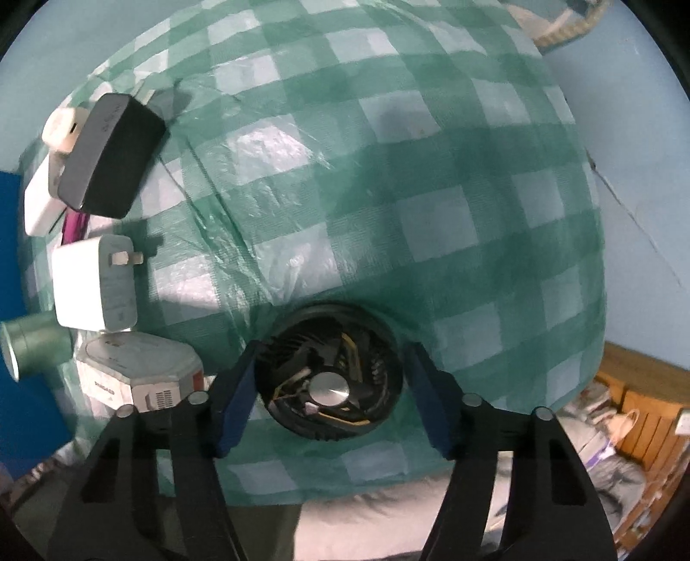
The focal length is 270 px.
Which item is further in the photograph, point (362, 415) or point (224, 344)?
point (224, 344)

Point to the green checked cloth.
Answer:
(431,194)

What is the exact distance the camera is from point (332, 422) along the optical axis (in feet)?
0.316

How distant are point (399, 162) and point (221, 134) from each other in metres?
0.087

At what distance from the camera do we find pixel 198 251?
114mm

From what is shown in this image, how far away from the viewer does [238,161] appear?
0.110 metres

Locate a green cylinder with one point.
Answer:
(30, 350)

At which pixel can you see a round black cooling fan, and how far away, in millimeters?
(330, 389), 95 millimeters

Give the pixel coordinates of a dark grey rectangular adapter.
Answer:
[112,156]

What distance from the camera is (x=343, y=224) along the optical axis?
11.2cm

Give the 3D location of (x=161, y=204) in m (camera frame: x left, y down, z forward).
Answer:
(0.089, -0.038, 0.112)

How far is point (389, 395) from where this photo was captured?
96 millimetres

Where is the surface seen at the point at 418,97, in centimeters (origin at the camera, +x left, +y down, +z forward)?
(-4.3, -9.2, 10.7)

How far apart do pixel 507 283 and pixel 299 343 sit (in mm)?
103

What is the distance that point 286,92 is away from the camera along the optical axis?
0.353 ft

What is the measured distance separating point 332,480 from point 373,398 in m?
0.074

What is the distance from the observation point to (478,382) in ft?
0.379

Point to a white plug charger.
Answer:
[95,287]

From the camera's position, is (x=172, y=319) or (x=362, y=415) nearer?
(x=362, y=415)

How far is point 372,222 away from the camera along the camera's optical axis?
0.365 ft

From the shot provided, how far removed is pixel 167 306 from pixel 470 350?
15.2 centimetres
